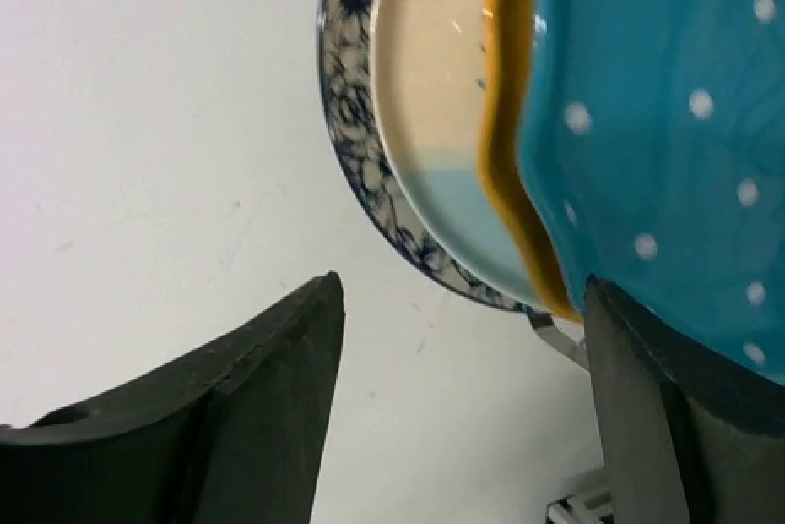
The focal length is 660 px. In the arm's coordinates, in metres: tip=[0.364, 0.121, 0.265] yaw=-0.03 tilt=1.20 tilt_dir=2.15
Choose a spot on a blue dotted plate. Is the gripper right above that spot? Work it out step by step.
Blue dotted plate: at (757, 107)
Where the gripper would land: (773, 262)
Gap right in the picture ≈ 0.006 m, ignoring height (the point only appears left of the landing spot because of the viewpoint)
Gap up in the picture ≈ 0.049 m
Picture right, in the arm's axes = (cos(yaw), sin(yaw)) = (cos(-0.03), sin(-0.03)) = (1.000, -0.030)
Picture up, in the arm's axes = (-sin(yaw), cos(yaw)) = (0.030, 1.000)
Move = gap right × picture right + gap up × picture up = 0.006 × (1.000, -0.030) + 0.049 × (0.030, 1.000) = (0.007, 0.049) m
Goal = tip + move = (0.364, 0.121) + (0.007, 0.049) = (0.371, 0.170) m
Distance to move = √(0.007² + 0.049²) = 0.049 m
Lined up (within 0.02 m)? 0.049 ≥ 0.02, so no
